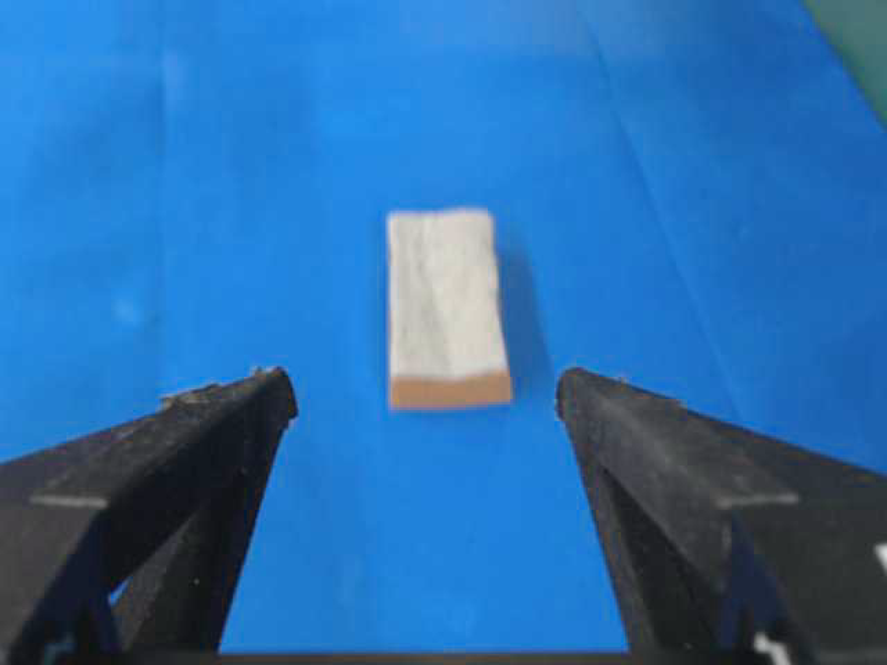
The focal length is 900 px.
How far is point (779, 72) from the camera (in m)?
0.572
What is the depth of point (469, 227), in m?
0.468
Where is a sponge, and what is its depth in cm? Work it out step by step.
Pixel: (448, 363)
Endpoints: (389, 309), (498, 307)
Size in pixels = sqrt((498 - 389)**2 + (309 - 307)**2) = 109 px
Actual size ~ 5.2 cm
Depth = focal length * actual size / size in pixels = 900 * 5.2 / 109 = 42.9 cm
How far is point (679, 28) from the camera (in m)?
0.601
